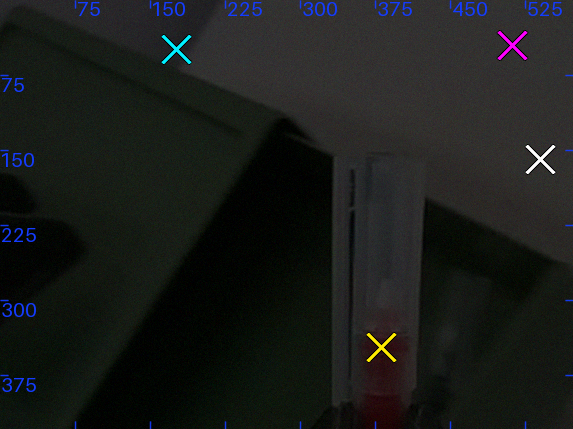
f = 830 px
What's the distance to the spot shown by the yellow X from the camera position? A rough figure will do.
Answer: 14 cm.
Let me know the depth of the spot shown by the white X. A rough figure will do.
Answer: 48 cm.
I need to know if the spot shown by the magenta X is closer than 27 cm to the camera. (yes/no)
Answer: No.
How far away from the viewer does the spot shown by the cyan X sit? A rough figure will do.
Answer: 78 cm.
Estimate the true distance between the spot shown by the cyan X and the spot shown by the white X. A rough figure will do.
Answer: 40 cm.
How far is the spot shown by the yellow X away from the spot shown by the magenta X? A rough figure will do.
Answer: 43 cm.
